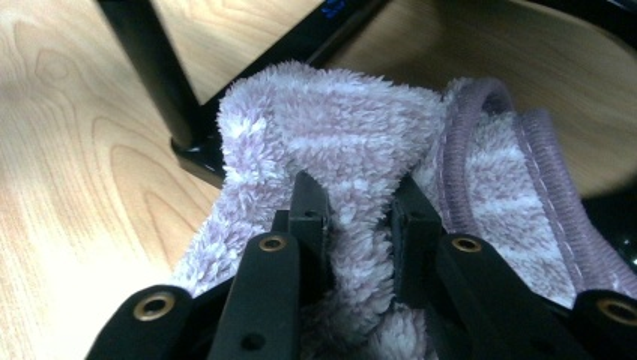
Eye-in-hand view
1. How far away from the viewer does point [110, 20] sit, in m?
The camera is 0.100 m from point [110, 20].
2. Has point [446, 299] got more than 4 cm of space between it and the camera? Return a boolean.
True
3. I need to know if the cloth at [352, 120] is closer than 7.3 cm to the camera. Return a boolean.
False
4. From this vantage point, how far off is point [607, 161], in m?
0.143 m.
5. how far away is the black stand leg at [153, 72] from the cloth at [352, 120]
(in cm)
Approximately 7.2 cm.
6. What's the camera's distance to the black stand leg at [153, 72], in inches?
Looks like 4.5 in.
